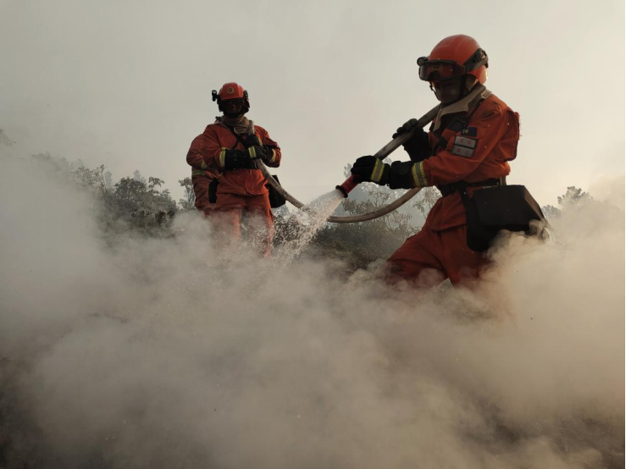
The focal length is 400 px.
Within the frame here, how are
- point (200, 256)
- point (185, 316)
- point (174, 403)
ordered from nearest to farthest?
point (174, 403) → point (185, 316) → point (200, 256)

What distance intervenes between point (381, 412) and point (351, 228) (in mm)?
11386

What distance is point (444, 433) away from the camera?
1.95 m

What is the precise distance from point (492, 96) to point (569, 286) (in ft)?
4.54

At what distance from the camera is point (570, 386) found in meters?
2.32

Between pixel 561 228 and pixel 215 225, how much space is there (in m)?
3.29

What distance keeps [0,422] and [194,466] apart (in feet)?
3.31

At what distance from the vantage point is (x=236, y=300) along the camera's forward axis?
11.4ft

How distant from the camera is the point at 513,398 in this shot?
7.48ft

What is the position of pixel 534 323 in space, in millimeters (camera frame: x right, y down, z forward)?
(1476, 594, 2682)

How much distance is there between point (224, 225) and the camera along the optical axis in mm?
4387

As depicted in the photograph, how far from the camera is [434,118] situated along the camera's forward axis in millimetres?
3225

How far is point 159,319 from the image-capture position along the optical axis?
2.93 m

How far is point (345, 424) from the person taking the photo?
196 cm

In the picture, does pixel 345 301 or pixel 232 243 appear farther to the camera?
pixel 232 243

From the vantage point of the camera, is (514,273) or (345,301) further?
(345,301)

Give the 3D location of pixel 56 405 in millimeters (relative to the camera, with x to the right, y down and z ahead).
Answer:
(-1307, 869, 2053)

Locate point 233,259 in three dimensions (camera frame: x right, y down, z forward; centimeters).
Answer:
(-84, 26, 425)

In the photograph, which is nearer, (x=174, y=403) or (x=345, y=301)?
(x=174, y=403)

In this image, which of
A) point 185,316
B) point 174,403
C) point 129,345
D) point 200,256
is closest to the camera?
point 174,403

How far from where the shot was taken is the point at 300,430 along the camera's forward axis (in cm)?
193

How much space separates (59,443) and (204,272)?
221 cm

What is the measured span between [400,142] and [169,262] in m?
2.53
